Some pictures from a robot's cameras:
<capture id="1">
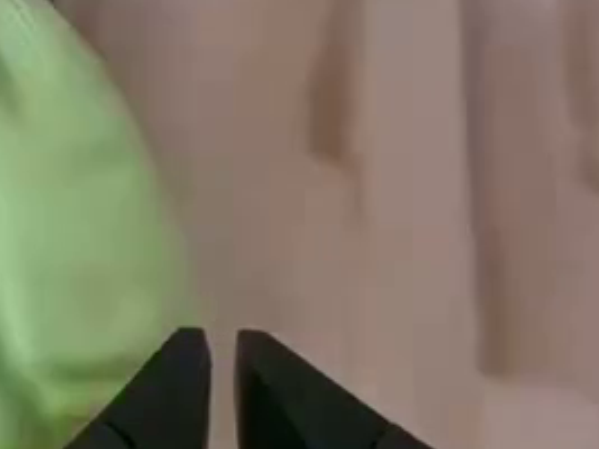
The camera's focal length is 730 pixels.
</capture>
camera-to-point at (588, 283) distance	0.236 m
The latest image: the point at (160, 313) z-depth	0.163 m
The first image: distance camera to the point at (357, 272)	0.196 m
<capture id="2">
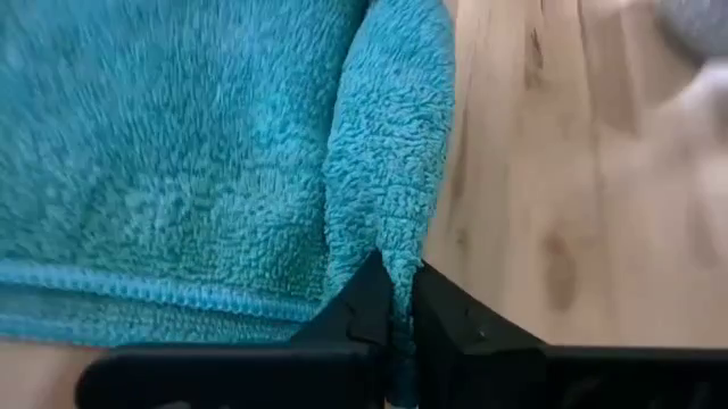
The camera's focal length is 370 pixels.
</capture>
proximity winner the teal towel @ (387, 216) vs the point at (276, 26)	the teal towel @ (387, 216)
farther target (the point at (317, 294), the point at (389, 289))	the point at (317, 294)
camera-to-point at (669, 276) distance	0.173 m
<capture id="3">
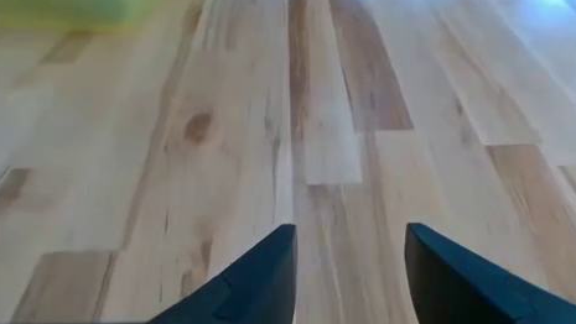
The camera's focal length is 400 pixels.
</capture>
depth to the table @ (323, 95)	0.308 m
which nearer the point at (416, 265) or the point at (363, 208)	the point at (416, 265)
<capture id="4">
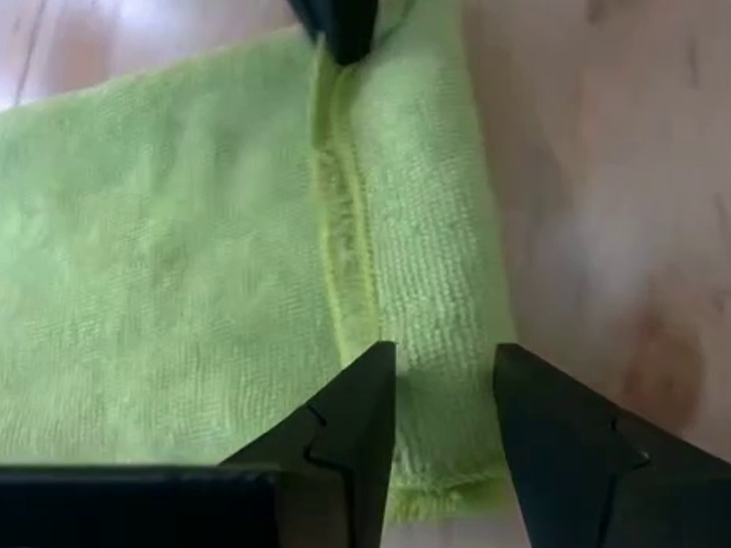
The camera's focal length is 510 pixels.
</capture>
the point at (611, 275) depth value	0.112 m
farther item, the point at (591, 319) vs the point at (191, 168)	the point at (191, 168)
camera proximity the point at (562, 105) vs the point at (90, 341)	the point at (562, 105)
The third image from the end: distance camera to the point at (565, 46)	0.201 m
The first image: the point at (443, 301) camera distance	0.207 m
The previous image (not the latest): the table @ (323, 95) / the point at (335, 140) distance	0.052 m
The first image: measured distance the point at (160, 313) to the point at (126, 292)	0.009 m
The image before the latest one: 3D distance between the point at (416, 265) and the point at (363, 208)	0.135 m
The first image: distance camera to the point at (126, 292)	0.159 m
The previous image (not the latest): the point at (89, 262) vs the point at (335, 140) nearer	the point at (89, 262)
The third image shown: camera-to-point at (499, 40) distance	0.373 m
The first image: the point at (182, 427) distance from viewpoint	0.072 m
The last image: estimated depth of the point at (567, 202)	0.119 m
